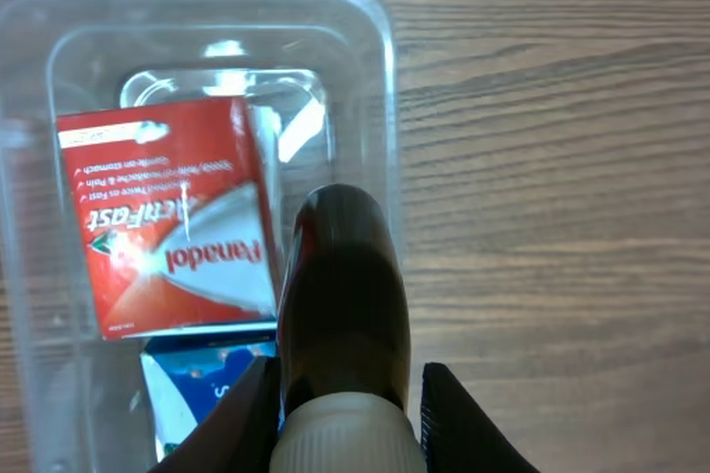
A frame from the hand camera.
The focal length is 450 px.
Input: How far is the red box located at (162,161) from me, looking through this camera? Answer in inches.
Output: 6.8 in
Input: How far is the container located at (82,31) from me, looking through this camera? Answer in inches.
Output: 9.0 in
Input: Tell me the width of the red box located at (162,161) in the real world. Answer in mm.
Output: 72 mm
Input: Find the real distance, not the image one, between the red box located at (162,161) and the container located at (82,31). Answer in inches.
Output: 4.4 in
